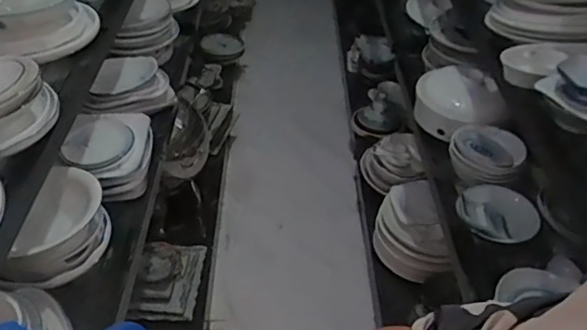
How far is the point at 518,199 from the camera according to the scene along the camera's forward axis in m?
1.289

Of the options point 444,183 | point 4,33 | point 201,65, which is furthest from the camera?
point 201,65

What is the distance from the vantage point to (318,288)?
7.757 ft

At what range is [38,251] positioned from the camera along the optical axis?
108.5 centimetres

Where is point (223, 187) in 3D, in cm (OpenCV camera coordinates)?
(-32.1, 10.4, 245.1)

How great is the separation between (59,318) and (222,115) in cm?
154.8

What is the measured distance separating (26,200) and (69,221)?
195mm

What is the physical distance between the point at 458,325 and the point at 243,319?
2094 mm

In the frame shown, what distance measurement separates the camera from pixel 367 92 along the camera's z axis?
2.607 metres

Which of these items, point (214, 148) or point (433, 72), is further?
point (214, 148)

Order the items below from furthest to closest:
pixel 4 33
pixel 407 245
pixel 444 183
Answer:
1. pixel 407 245
2. pixel 444 183
3. pixel 4 33

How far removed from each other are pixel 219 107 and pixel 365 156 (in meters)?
0.824

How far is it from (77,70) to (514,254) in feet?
4.198

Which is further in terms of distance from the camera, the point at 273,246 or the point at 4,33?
the point at 273,246

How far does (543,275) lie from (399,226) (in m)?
0.713

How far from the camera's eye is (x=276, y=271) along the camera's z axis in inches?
91.51

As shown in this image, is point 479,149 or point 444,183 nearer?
point 479,149

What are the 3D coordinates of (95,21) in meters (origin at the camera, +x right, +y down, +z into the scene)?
(-0.557, -0.405, 1.502)

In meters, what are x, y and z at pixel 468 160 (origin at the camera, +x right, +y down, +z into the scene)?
(0.438, -0.010, 1.341)

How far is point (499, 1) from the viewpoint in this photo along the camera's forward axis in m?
1.213

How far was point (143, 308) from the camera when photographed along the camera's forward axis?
172.3 cm

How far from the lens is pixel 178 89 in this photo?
2018 millimetres

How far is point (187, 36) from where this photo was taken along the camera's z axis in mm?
2317
